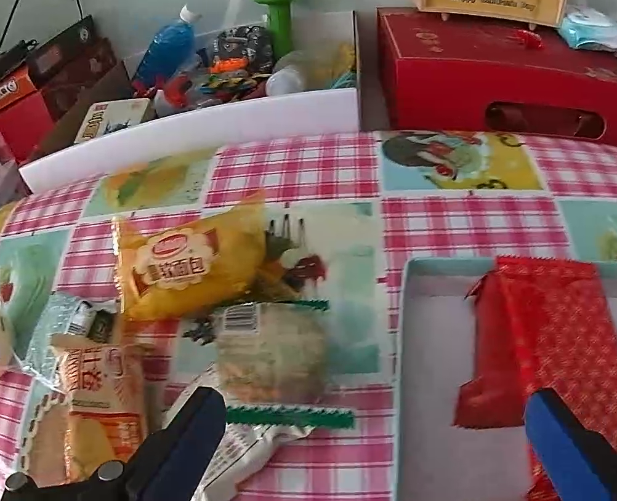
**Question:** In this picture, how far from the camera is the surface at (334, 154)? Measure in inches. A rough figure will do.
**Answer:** 11

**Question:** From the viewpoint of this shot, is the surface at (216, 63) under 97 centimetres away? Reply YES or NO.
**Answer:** YES

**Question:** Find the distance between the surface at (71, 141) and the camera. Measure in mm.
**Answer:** 451

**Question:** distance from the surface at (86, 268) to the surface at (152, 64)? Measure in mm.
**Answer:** 387

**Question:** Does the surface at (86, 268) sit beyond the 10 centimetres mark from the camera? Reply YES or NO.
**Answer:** YES

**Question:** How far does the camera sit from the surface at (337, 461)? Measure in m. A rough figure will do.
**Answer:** 0.16

